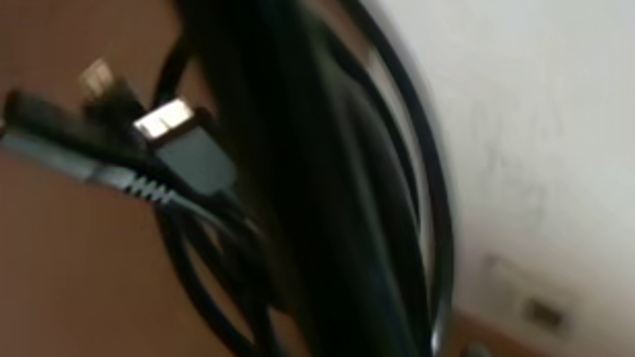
Quick one: depth of the surface at (514, 291)?
a. 50.7in b. 33.8in
Answer: b
Quick one: depth of the surface at (524, 296)?
a. 33.6in b. 22.4in
Answer: a
Quick one: depth of the surface at (592, 256)?
a. 27.2in b. 45.0in c. 123.5in d. 74.6in
Answer: a
Quick one: depth of the surface at (543, 166)?
a. 3.1in b. 12.2in c. 6.1in d. 24.4in
Answer: d
Quick one: depth of the surface at (495, 131)?
a. 24.4in b. 39.0in
Answer: a
